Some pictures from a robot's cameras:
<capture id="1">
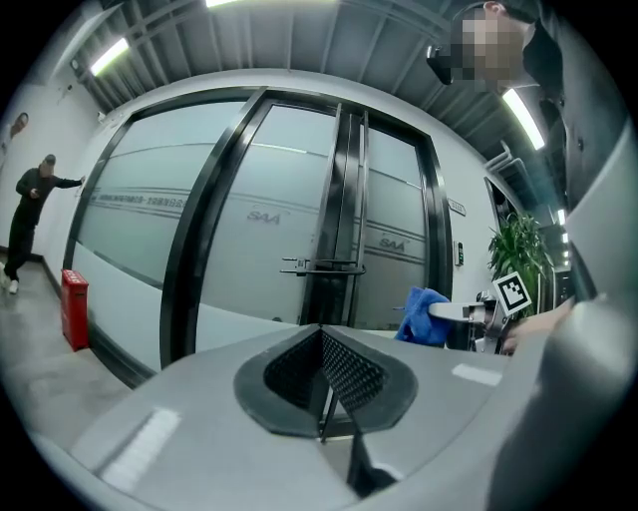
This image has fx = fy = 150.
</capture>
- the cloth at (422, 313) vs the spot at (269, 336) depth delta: 16 centimetres.
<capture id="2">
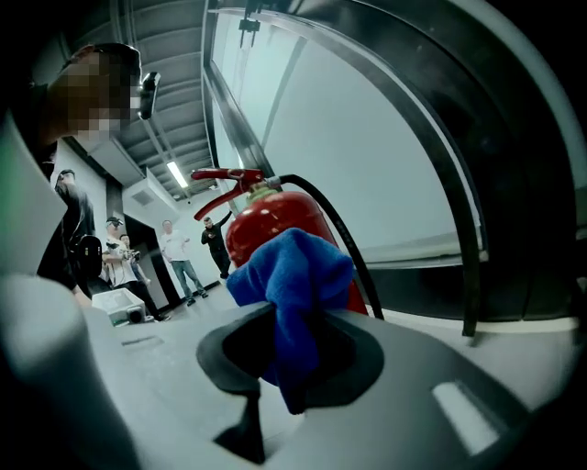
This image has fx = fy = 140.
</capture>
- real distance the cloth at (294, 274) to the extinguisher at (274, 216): 6 centimetres.
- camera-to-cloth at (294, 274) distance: 9 centimetres.
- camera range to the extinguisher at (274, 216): 13 centimetres.
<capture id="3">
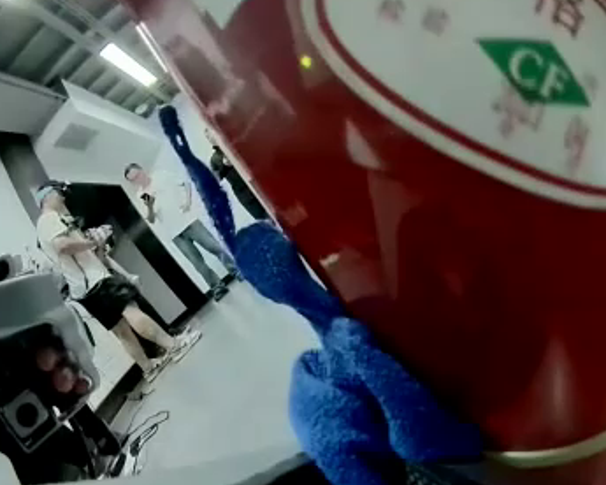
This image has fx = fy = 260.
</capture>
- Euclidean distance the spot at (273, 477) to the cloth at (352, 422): 3 centimetres.
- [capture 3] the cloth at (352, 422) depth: 8 centimetres.
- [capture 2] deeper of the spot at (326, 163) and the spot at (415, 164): The spot at (326, 163).
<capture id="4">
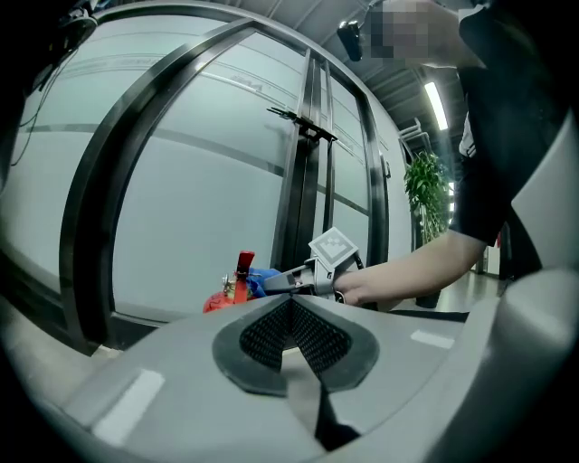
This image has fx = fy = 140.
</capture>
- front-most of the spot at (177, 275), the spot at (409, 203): The spot at (177, 275).
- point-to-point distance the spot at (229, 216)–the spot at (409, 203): 229 centimetres.
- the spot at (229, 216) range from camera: 48 centimetres.
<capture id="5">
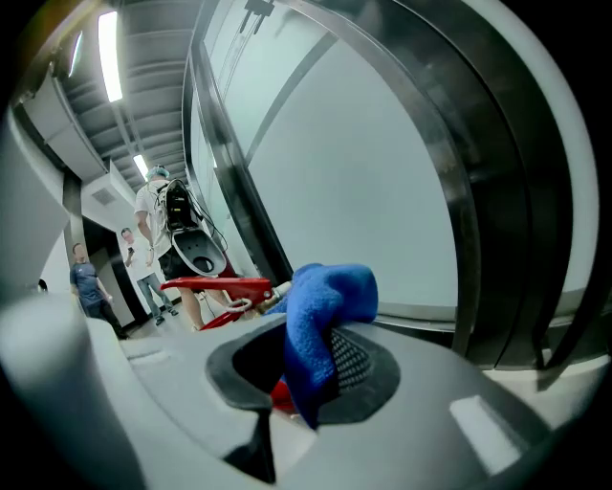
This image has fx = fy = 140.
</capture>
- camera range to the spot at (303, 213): 44 centimetres.
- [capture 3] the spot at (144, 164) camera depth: 445 centimetres.
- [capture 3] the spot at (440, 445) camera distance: 6 centimetres.
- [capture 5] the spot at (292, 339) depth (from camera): 8 centimetres.
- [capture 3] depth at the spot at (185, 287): 417 centimetres.
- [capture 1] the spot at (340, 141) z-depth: 99 centimetres.
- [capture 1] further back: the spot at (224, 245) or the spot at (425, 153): The spot at (425, 153).
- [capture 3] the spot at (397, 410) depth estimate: 7 centimetres.
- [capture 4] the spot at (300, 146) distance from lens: 67 centimetres.
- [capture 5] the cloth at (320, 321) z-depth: 8 centimetres.
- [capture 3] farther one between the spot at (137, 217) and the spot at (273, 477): The spot at (137, 217).
